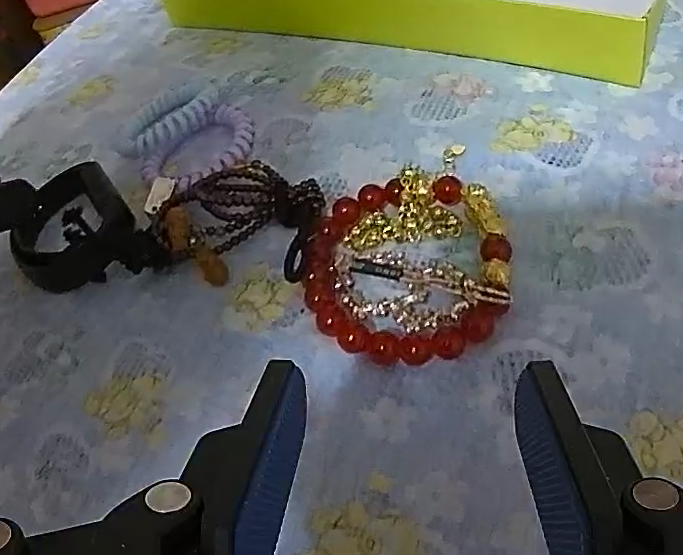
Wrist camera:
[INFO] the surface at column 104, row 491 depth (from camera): 173 mm
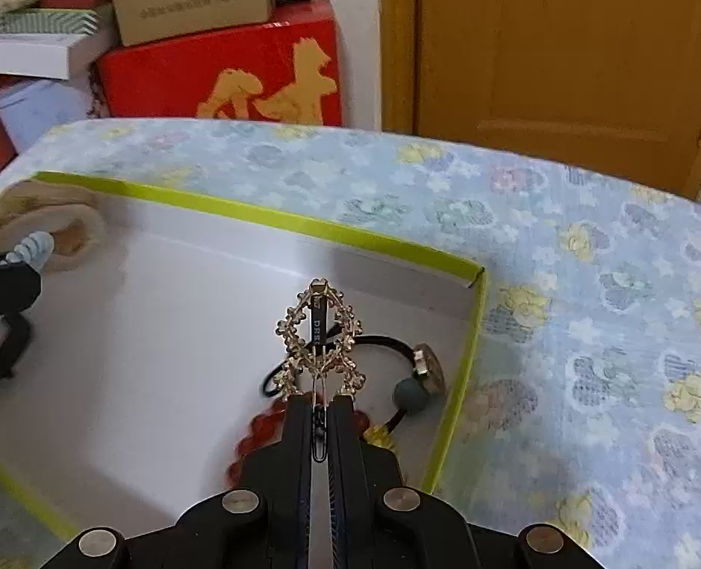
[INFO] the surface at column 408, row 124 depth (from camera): 915 mm
